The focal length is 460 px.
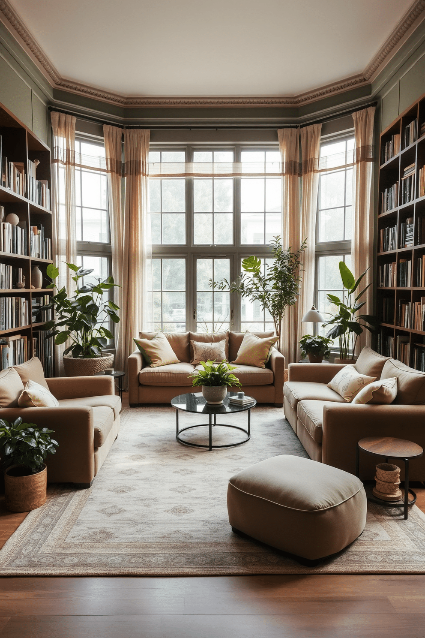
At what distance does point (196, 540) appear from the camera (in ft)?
8.64

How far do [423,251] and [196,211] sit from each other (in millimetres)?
3342

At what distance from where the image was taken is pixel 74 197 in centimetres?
600

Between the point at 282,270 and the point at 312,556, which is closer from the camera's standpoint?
the point at 312,556

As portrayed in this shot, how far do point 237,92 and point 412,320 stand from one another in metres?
3.92

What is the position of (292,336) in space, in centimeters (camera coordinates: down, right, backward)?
(25, 113, -645)

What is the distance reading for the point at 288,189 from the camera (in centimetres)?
643

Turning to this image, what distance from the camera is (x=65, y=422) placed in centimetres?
326

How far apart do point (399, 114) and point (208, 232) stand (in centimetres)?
289

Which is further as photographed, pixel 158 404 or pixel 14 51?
pixel 158 404

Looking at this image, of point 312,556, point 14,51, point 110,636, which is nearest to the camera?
point 110,636

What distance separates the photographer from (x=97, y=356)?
5.71m

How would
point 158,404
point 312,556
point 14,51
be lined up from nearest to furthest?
point 312,556 → point 14,51 → point 158,404

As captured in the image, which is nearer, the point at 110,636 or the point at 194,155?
the point at 110,636

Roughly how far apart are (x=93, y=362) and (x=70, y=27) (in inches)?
141

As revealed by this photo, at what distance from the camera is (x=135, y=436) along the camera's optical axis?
179 inches

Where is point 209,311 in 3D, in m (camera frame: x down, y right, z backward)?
(-0.10, -0.04, -6.77)

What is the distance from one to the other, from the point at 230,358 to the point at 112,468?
278 centimetres

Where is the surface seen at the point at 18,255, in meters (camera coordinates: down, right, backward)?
(-0.60, -1.84, -4.35)

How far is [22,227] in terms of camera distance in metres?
4.68

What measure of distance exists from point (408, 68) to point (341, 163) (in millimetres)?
1526

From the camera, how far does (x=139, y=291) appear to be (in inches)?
254

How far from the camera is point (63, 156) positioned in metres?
5.95
